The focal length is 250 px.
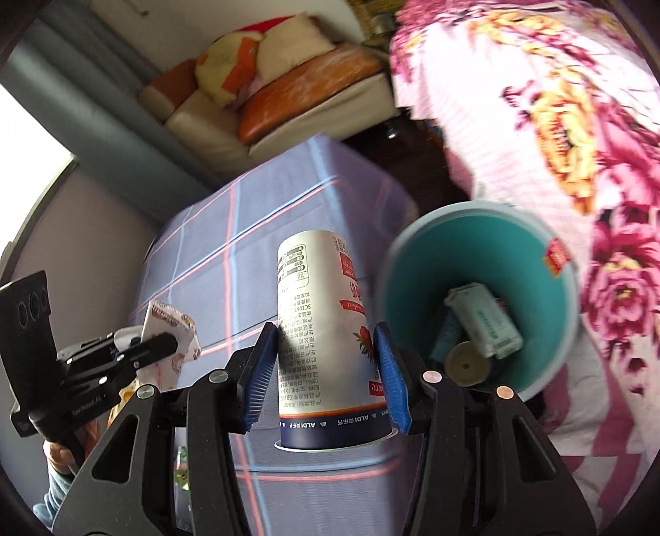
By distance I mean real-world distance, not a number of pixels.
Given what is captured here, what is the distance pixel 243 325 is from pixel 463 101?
0.42 metres

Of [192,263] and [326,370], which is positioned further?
[192,263]

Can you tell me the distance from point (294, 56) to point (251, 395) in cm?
138.8

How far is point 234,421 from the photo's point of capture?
0.07 metres

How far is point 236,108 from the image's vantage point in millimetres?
1054

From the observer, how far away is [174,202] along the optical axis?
0.81 meters

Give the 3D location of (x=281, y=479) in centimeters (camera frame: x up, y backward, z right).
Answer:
(-20.2, -17.5, -4.1)

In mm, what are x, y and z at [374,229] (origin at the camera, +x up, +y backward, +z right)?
(52, -357, 70)

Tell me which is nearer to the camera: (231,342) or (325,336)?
(325,336)

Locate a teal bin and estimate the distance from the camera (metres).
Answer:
(495,248), 0.290 metres

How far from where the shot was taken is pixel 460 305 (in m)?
0.37

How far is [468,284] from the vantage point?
0.39 m

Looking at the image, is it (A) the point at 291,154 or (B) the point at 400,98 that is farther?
(B) the point at 400,98

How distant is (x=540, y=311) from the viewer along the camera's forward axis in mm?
244

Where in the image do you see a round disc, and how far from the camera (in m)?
(466,365), 0.322 m

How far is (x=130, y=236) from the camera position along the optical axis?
0.70 meters

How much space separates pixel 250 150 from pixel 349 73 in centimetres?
50.6

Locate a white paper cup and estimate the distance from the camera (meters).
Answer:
(317, 280), 0.122 meters

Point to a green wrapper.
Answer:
(181, 483)

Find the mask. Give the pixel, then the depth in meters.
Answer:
(164, 320), 0.162 meters

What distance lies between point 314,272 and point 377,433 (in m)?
0.08

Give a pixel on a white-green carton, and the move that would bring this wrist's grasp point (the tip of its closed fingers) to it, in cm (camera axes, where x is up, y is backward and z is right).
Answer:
(483, 322), offset (-5.1, -20.5, 24.5)

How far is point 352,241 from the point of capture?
263 mm
